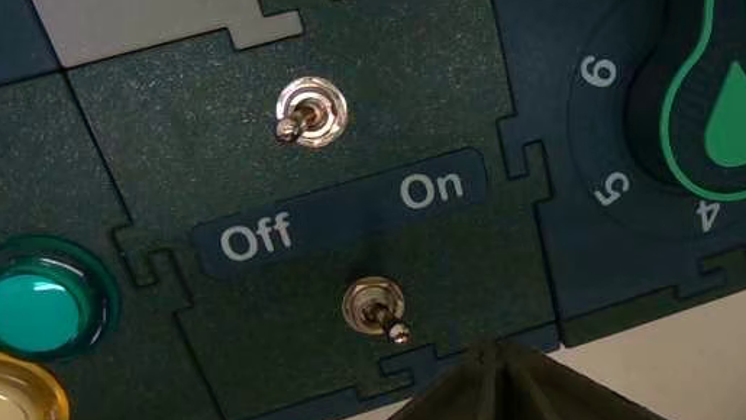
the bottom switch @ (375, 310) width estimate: 0.017 metres
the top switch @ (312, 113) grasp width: 0.018 metres
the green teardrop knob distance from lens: 0.151 metres
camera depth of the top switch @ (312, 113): 0.152 metres
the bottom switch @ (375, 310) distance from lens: 0.170 metres
